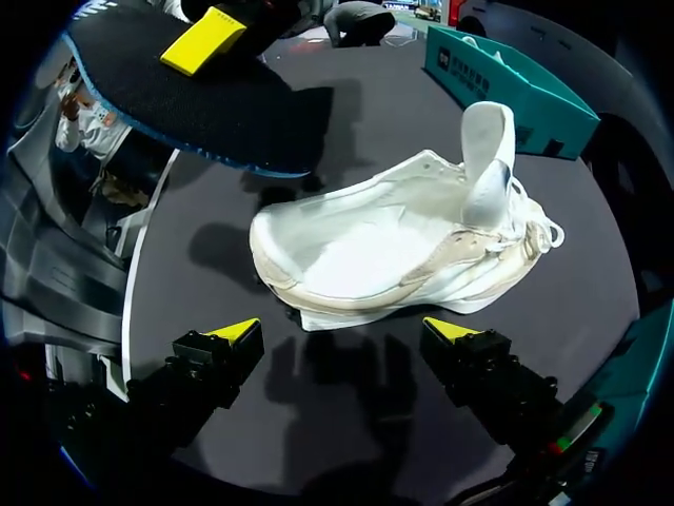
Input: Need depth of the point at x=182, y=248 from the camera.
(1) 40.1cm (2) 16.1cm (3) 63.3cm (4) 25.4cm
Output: 4
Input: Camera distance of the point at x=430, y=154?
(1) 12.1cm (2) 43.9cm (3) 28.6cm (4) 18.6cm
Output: 1
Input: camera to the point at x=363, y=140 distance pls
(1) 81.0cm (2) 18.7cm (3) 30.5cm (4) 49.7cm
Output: 3
